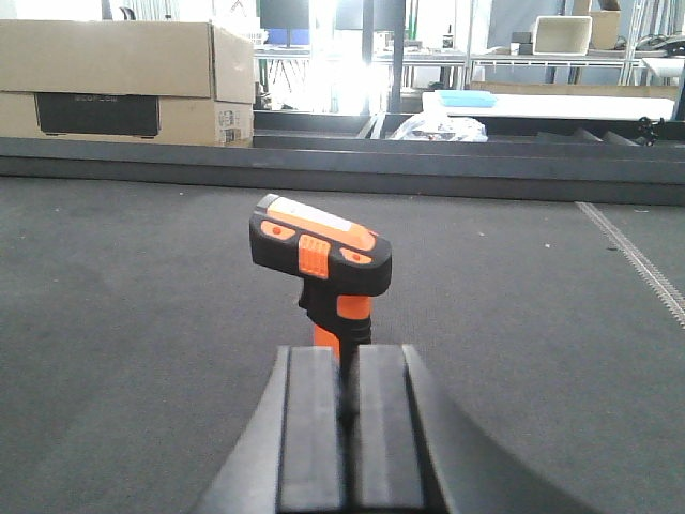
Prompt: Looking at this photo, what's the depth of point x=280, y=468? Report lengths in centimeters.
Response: 8.0

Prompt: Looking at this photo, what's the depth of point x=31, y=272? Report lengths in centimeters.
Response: 70.2

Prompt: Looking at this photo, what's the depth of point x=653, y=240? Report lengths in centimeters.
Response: 79.2

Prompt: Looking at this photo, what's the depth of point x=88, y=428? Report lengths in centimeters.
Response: 43.7

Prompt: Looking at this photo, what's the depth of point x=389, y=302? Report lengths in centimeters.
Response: 62.7

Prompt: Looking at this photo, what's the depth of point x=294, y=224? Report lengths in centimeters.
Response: 37.4

